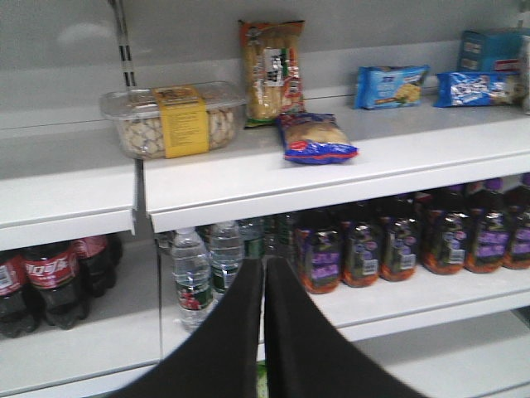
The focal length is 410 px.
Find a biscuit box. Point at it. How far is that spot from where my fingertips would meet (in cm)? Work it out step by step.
Where the fingertips would meet: pixel (263, 287), depth ~ 12.0 cm
Biscuit box: pixel (490, 50), depth ~ 86.7 cm
Forward = object depth - fingertip depth = 86.7 - 12.0 = 74.7 cm
Right of the fingertips ~ 47.9 cm
Down from the fingertips ~ -31.4 cm
Straight-line distance = sqrt(forward**2 + right**2 + down**2) = sqrt(74.7**2 + 47.9**2 + (-31.4)**2) = 94.1 cm
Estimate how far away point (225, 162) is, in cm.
65.9
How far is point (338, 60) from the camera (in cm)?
88.9
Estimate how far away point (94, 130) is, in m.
0.800
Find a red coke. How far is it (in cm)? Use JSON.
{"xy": [52, 265], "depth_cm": 68.1}
